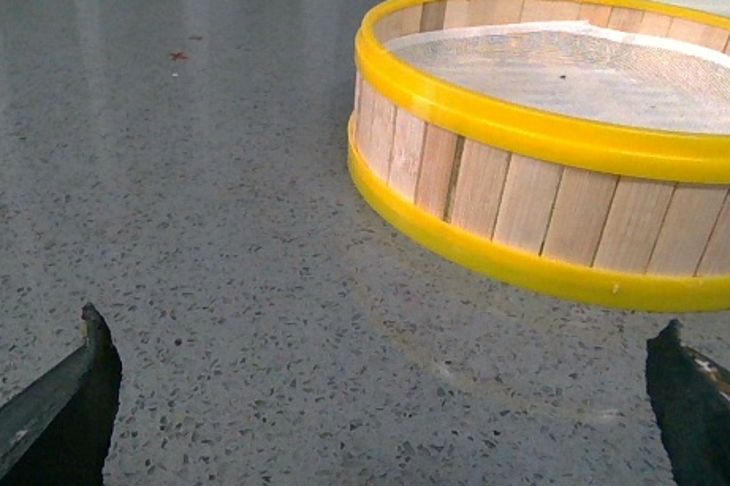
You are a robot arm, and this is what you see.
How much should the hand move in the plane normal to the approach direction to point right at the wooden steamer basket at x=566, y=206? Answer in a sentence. The in-plane displacement from the gripper axis to the wooden steamer basket at x=566, y=206 amounts to 7.6 centimetres right and 3.4 centimetres down.
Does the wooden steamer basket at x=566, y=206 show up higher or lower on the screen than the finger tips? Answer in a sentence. In the photo, the wooden steamer basket at x=566, y=206 appears higher than the finger tips.
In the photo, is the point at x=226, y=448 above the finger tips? No.
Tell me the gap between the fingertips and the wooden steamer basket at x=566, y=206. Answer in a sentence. Measured from the fingertips, the wooden steamer basket is 14.1 centimetres away.
